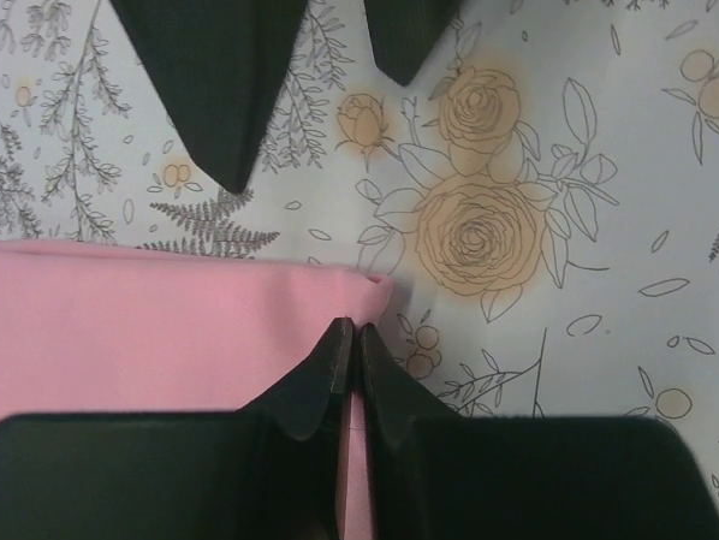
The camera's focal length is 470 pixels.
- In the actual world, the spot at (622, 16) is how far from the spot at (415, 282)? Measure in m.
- ~0.101 m.
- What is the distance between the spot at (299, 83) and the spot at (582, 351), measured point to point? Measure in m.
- ~0.134 m.
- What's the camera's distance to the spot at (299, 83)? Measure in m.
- ~0.173 m.
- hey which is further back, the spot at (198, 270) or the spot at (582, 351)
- The spot at (198, 270).
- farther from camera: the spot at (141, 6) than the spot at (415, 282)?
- No.
